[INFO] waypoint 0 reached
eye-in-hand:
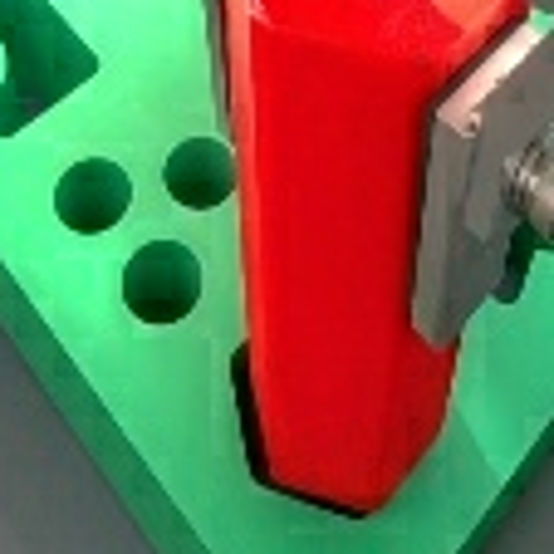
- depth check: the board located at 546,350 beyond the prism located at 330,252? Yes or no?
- yes
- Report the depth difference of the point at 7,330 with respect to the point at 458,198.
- 13.6 centimeters
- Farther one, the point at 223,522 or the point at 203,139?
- the point at 203,139
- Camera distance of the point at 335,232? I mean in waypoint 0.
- 13.7 centimeters
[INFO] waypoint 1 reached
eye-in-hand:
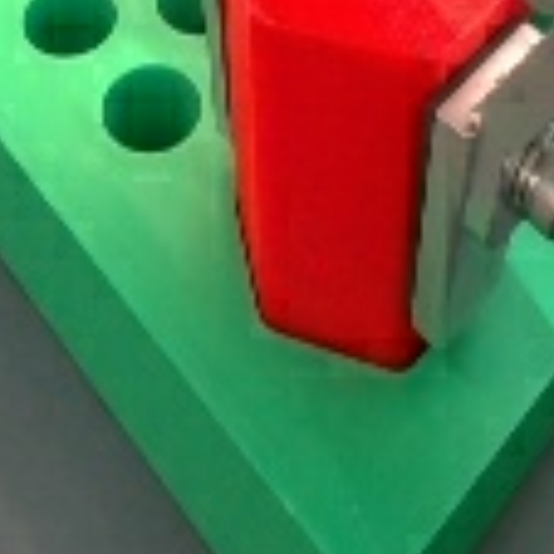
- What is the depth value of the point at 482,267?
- 13.3 centimeters
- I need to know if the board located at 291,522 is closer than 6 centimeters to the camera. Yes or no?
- no
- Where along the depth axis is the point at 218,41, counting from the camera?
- 15.0 centimeters
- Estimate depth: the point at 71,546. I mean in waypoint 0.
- 22.8 centimeters
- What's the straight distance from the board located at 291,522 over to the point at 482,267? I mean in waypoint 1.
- 4.7 centimeters
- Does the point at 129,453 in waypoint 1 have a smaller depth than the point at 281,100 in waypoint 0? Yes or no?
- no
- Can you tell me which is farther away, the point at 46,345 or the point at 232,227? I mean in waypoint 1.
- the point at 46,345
